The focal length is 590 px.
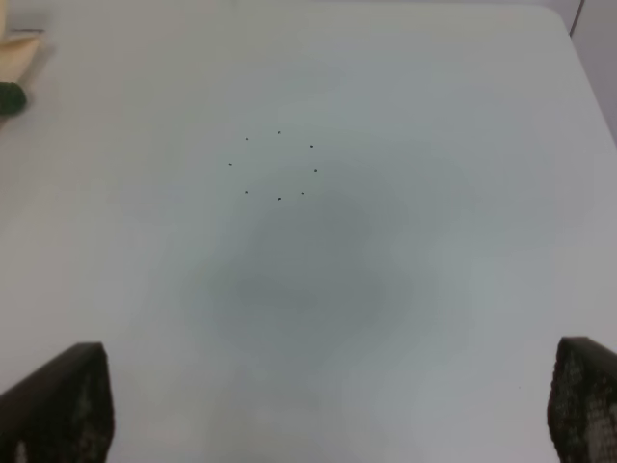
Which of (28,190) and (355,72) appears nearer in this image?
(28,190)

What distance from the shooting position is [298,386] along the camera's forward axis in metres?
0.369

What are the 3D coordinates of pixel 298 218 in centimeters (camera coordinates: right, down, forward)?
(-1.0, -1.1, 46.2)

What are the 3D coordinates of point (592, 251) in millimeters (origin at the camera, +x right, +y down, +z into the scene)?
(215, 14, 452)

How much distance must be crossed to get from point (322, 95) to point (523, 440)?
352mm

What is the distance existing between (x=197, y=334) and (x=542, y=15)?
54.8 centimetres

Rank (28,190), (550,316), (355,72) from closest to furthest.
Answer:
(550,316) < (28,190) < (355,72)

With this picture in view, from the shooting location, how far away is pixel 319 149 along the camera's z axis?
51.6 centimetres

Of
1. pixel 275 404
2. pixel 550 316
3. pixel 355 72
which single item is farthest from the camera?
pixel 355 72

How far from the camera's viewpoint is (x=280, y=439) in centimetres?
34.7

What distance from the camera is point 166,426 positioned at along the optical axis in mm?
350

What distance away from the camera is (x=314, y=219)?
1.515 ft

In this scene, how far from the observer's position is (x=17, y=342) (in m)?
0.382

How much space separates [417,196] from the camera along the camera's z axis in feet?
1.584

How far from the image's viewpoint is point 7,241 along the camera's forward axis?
435mm

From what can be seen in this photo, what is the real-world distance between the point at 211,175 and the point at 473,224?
217 mm

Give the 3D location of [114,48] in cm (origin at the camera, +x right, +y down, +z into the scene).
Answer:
(-20.0, -18.7, 60.3)

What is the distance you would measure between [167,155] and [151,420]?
0.767 feet

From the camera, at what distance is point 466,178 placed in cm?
49.9

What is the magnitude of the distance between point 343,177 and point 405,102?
0.122 m

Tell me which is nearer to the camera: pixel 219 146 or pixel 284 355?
pixel 284 355

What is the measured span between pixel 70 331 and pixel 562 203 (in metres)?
0.386
